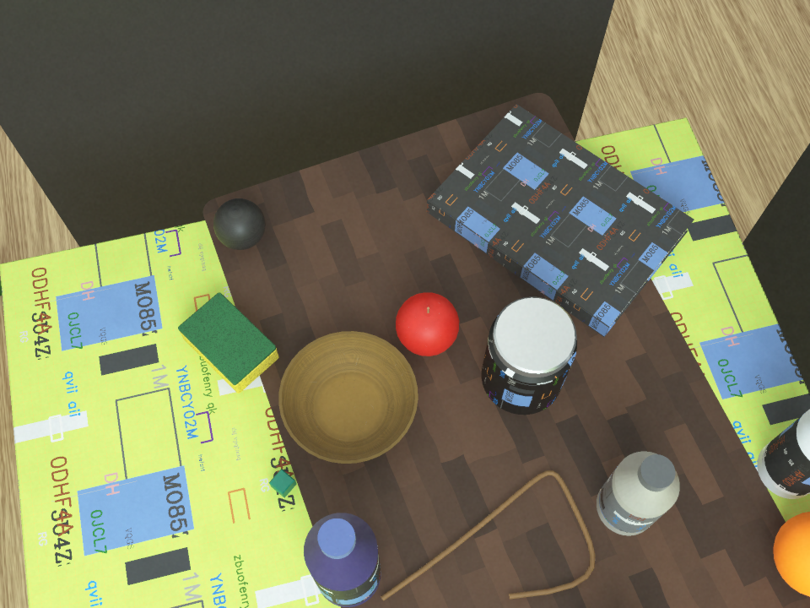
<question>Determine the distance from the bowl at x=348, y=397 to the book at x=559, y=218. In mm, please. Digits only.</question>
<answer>306</answer>
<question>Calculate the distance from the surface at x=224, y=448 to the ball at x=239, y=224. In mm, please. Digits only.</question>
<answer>238</answer>
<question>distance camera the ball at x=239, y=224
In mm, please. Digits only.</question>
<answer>1038</answer>
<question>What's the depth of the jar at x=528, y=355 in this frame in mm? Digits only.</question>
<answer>903</answer>
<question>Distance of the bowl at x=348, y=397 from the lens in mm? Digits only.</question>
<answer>1009</answer>
